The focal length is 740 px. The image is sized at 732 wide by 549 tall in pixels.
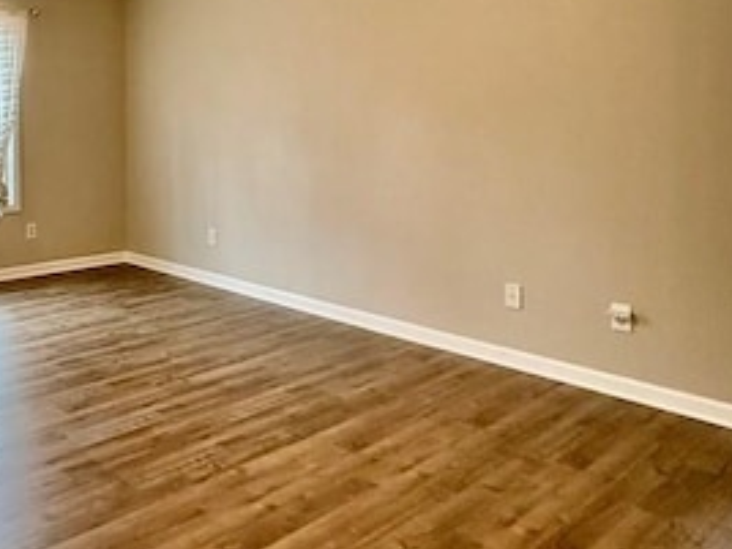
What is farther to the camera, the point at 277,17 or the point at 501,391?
the point at 277,17

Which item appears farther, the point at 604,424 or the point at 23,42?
the point at 23,42

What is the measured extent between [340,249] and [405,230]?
1.66 feet

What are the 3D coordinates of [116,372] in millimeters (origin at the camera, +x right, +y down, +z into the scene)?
(-1288, 505, 3772)

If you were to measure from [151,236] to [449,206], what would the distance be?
2.87 m

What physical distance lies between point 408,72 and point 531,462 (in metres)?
2.20

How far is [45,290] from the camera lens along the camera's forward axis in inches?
207

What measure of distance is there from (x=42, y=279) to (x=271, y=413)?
9.90ft

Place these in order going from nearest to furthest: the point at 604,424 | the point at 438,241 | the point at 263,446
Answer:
the point at 263,446 < the point at 604,424 < the point at 438,241

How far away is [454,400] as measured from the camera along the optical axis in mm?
3825

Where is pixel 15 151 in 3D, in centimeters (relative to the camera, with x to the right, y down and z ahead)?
(-275, -93, 535)

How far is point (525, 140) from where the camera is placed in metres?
4.10

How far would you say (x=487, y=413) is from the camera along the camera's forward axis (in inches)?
146

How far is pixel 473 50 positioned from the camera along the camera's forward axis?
13.6 ft

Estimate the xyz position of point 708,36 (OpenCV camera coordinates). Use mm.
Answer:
(1438, -1069, 3569)

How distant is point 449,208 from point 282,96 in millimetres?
1418

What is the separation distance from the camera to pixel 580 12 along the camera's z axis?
150 inches

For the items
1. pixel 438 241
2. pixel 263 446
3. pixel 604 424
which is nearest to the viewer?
pixel 263 446

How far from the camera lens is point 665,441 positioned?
3.62 meters

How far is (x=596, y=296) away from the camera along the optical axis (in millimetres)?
4066

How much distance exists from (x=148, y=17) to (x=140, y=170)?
1.32 m

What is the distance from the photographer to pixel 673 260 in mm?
3855

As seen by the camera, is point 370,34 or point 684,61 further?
point 370,34
